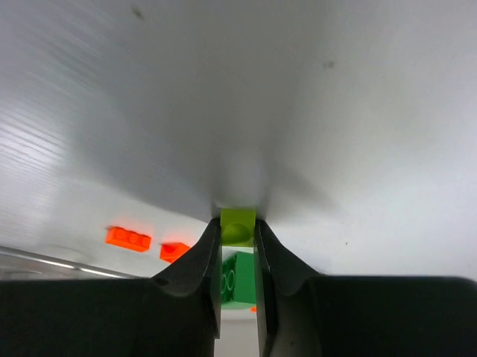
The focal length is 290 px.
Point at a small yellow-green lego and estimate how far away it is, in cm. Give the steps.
Location: (238, 229)
Endpoints: (238, 209), (238, 245)
Span in the image = 245 - 209 = 36 px
True span ≈ 1.7 cm
Distance = focal length × true span / span in the image = 290 × 1.7 / 36 = 13.7 cm
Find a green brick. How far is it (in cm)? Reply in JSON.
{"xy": [237, 281], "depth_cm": 18.2}
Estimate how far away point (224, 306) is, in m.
0.200
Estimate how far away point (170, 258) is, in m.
0.181
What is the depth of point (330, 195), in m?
0.116
